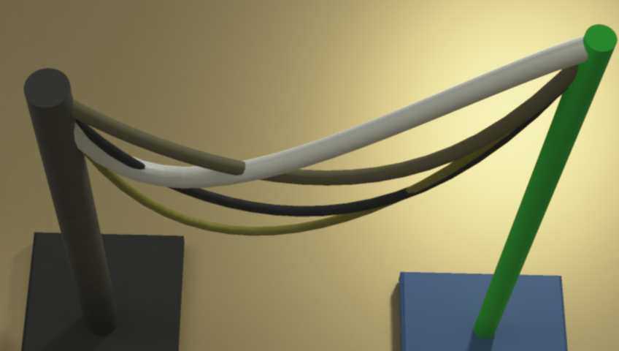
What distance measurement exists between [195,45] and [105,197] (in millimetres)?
129

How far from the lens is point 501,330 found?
0.858m

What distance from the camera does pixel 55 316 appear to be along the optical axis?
33.49 inches

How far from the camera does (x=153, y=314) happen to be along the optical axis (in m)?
0.854

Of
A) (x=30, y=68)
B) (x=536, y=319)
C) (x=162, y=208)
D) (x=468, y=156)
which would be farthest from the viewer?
(x=30, y=68)

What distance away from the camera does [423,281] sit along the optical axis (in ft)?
2.860

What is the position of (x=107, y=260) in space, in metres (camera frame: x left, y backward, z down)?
(0.125, -0.869, 0.052)

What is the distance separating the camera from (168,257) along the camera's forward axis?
2.862ft

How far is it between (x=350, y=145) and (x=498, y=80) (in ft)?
0.270

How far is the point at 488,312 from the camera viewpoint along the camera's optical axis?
32.34 inches

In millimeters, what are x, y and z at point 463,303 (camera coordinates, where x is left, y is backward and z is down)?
(-94, -866, 79)

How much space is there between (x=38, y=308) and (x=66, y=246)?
0.122m

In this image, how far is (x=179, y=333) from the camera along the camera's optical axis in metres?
0.858

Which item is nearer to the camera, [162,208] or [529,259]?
[162,208]

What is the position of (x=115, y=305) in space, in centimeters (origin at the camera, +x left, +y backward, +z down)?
(11.5, -83.4, 7.7)

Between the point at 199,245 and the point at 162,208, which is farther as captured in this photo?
the point at 199,245

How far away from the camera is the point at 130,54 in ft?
3.145

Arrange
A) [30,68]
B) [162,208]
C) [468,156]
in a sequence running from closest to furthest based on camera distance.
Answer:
1. [468,156]
2. [162,208]
3. [30,68]

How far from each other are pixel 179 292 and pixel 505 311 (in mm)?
200

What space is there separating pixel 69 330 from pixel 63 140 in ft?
0.778

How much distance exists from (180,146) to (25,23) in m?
0.343

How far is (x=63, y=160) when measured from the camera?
65.4cm
